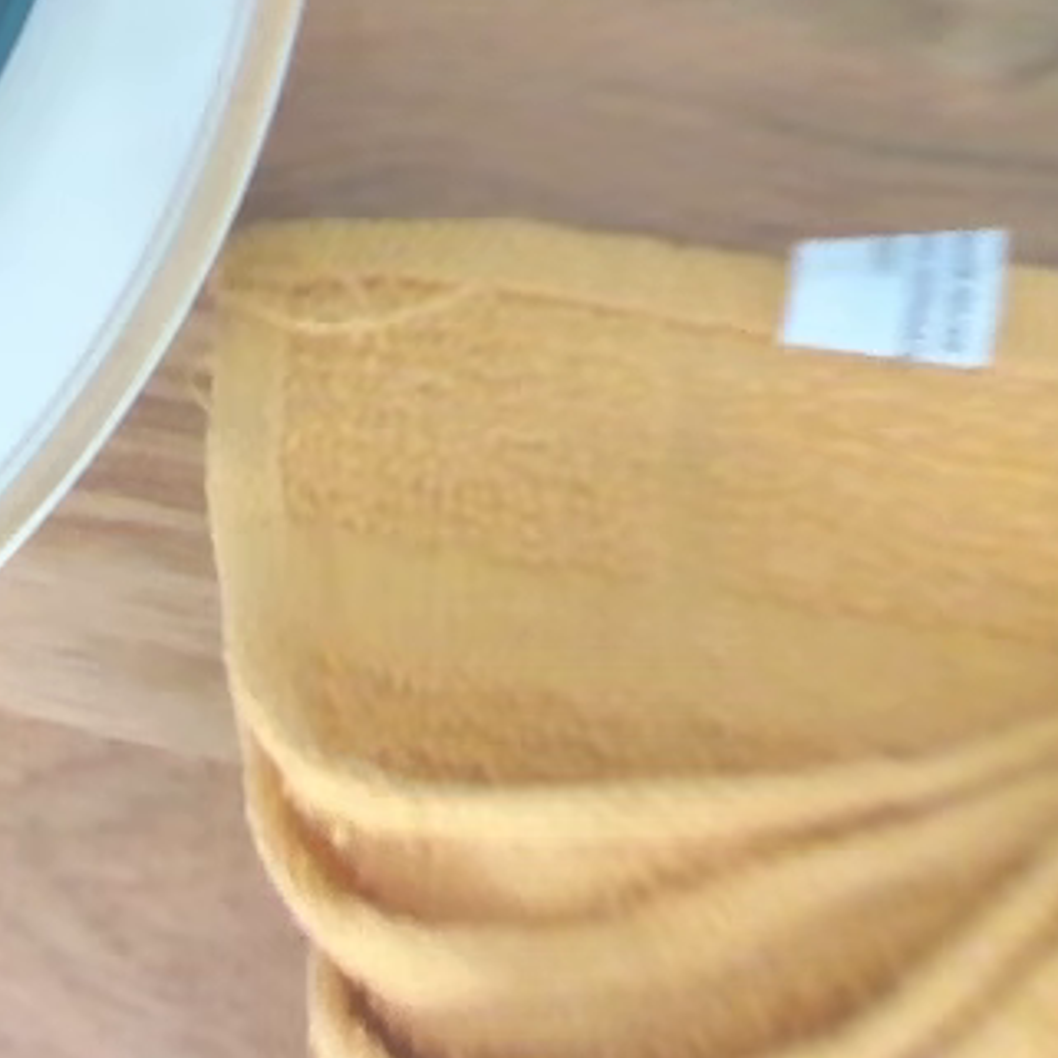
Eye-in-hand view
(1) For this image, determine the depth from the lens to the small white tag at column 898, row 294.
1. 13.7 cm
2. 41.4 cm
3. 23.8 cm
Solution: 3.
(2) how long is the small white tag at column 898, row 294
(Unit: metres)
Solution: 0.026 m.
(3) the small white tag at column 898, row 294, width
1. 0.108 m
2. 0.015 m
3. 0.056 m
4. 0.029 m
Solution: 2.
